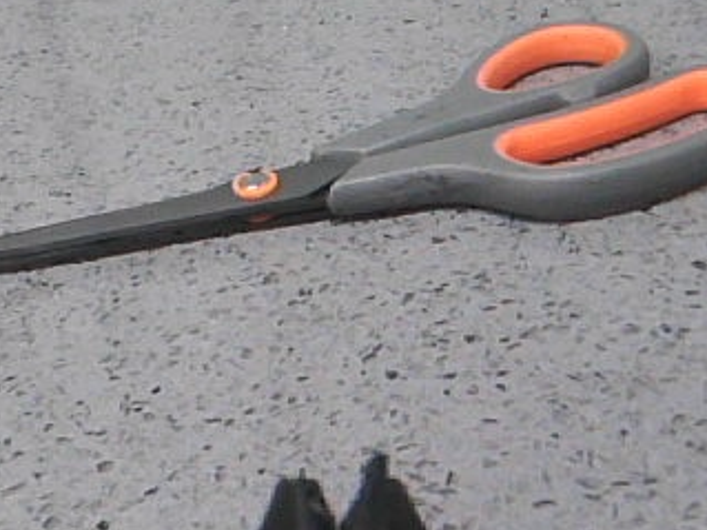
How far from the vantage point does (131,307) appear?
232 mm

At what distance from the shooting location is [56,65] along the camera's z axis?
13.41 inches

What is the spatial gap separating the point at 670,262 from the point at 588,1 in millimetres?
133

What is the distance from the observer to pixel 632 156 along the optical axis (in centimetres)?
23.6

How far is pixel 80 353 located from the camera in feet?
0.727

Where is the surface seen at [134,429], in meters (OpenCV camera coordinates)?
(-0.040, 0.030, 0.201)

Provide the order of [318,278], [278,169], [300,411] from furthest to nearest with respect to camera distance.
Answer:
[278,169], [318,278], [300,411]

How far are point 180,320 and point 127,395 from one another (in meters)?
0.023

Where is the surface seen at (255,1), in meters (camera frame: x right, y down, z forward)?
(-0.032, -0.088, 0.362)

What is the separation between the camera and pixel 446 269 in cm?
23.0

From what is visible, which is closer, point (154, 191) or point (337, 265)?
point (337, 265)

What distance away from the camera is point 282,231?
251mm

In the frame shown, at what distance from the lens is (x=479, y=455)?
185 millimetres

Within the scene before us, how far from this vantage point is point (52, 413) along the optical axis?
0.208 m

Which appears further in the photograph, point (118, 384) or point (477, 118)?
point (477, 118)

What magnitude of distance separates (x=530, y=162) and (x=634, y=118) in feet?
0.091

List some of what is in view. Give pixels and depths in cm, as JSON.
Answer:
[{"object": "scissors", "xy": [382, 162], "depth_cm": 24.9}]

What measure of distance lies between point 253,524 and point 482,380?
0.050 m
